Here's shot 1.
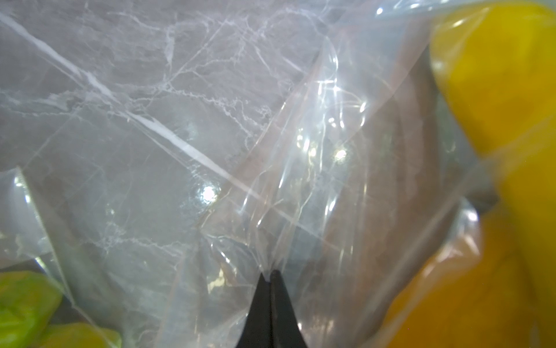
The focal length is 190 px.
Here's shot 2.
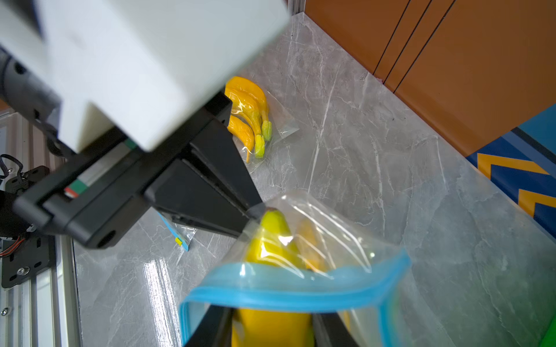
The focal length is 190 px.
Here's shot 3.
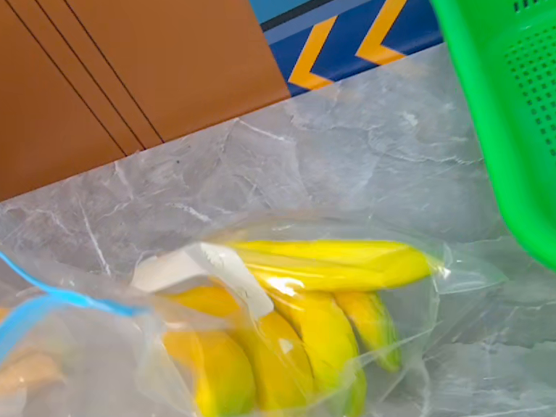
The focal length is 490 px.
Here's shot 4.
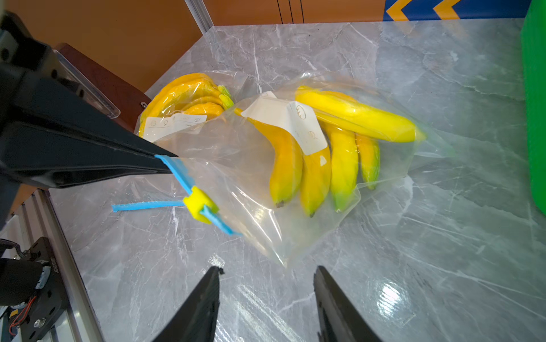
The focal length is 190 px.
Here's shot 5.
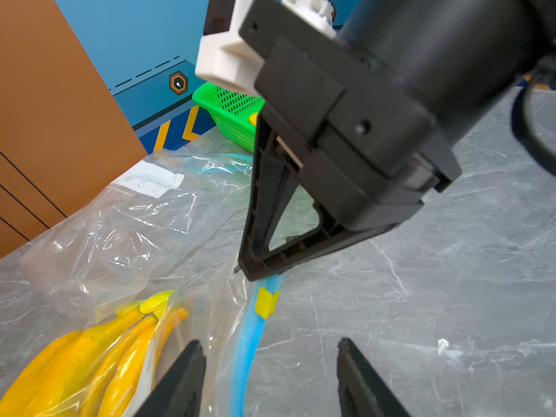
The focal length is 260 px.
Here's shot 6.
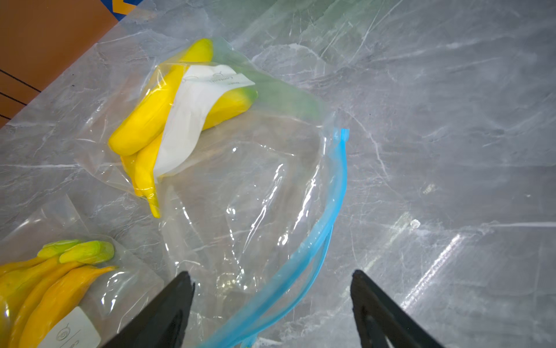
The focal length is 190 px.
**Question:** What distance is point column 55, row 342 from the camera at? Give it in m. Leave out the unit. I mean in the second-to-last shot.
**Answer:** 0.248

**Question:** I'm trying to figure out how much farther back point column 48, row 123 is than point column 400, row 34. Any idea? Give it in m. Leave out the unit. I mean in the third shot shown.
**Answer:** 0.138

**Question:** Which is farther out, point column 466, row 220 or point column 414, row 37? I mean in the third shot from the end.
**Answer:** point column 414, row 37

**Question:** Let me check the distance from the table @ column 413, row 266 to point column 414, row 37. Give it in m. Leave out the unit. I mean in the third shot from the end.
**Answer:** 0.383

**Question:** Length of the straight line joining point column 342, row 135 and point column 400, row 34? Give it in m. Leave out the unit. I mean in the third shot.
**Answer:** 0.144

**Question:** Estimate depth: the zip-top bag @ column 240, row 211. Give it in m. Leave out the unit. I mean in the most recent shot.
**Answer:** 0.229

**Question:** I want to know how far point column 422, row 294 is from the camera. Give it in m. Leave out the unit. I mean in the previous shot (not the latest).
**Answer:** 0.263

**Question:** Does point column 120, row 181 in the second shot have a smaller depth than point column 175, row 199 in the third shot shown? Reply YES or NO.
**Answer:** YES

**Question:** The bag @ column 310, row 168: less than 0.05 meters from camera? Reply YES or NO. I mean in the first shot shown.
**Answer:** NO

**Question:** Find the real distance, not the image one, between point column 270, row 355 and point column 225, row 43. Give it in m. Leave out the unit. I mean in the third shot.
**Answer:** 0.432

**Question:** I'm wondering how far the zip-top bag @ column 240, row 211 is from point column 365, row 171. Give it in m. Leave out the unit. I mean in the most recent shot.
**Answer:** 0.148

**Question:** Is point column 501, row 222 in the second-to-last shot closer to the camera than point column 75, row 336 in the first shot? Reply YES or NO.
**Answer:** NO

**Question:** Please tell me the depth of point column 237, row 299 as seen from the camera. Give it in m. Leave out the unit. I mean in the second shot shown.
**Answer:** 0.072

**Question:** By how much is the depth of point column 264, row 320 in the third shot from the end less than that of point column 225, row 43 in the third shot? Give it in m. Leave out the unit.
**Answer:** 0.405

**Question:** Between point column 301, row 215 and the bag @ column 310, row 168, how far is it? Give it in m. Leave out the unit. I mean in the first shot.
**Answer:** 0.023

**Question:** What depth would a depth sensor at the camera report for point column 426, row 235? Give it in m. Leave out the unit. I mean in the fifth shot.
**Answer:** 0.307

